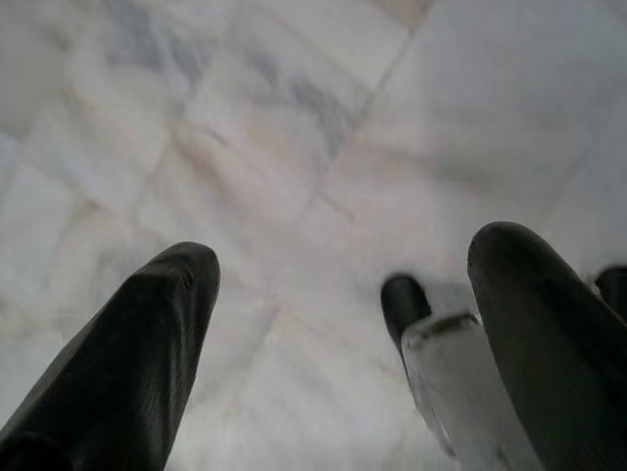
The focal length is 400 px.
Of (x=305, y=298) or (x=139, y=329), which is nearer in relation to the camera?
(x=139, y=329)

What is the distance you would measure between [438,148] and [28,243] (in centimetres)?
77.3

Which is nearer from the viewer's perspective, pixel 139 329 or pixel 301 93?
pixel 139 329

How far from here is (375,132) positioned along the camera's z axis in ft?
2.105

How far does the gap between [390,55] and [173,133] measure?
0.394m

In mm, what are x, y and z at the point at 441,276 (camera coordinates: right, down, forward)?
(196, 64, 622)

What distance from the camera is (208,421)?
2.221ft

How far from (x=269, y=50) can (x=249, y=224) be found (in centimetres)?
29.8

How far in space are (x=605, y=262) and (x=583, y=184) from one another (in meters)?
0.120

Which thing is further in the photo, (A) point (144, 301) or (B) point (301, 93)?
(B) point (301, 93)

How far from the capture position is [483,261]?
95mm

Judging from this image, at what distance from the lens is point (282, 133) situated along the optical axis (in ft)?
2.184

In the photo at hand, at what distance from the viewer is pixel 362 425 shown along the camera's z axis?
0.636m

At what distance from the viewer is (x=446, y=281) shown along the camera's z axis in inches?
24.47

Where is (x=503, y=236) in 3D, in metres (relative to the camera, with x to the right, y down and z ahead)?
(0.042, 0.000, 0.090)

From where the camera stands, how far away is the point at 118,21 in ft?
2.411

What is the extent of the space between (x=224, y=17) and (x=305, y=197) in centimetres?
34.9

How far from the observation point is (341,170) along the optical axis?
64.9 centimetres

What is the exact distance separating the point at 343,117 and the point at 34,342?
70.8 centimetres

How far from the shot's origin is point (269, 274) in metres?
0.663

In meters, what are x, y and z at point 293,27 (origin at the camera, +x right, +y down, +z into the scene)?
(-0.040, -0.351, 0.666)
